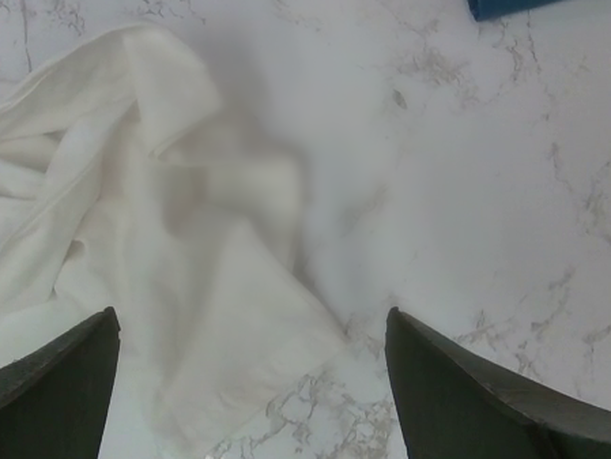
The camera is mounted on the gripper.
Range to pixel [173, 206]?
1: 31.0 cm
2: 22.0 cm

1

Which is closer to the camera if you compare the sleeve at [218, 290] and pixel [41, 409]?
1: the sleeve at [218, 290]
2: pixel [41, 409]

2

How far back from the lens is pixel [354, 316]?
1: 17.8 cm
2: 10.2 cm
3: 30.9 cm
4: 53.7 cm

3

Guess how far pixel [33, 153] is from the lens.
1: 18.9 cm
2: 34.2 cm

2

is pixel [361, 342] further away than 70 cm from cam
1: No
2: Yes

1

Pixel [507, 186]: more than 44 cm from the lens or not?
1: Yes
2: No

2

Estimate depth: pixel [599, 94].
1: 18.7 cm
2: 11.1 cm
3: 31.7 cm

3

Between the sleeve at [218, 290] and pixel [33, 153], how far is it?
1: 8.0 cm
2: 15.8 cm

2

